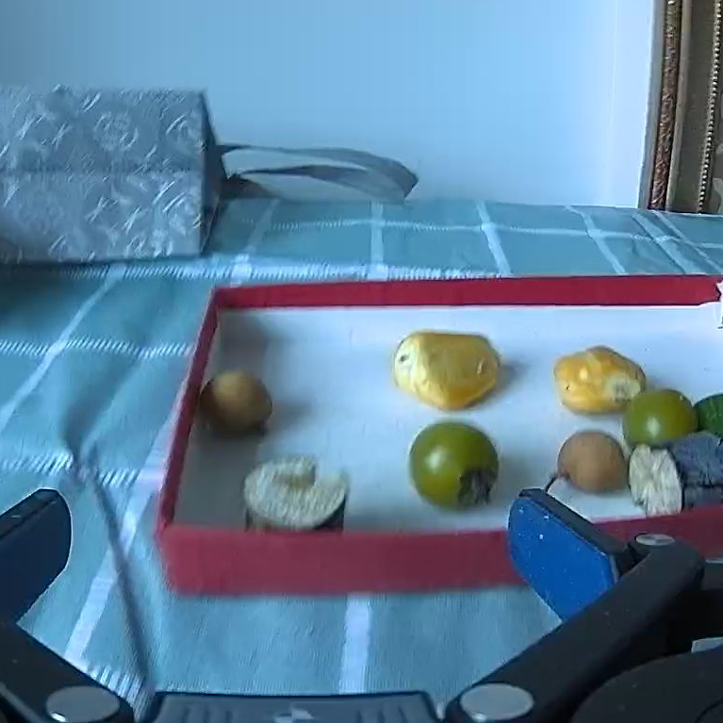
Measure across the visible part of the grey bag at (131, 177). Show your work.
Actual span: about 11.4 cm
Endpoints: (131, 91), (131, 257)
Span in the image = 257 - 91 = 166 px
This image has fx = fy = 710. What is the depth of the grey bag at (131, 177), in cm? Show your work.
Depth = focal length * actual span / span in the image = 710 * 11.4 / 166 = 48.8 cm
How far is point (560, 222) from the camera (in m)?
0.56
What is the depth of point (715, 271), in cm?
46.5
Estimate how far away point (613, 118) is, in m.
0.69
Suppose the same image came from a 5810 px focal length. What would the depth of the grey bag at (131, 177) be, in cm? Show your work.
Depth = focal length * actual span / span in the image = 5810 * 11.4 / 166 = 399.0 cm
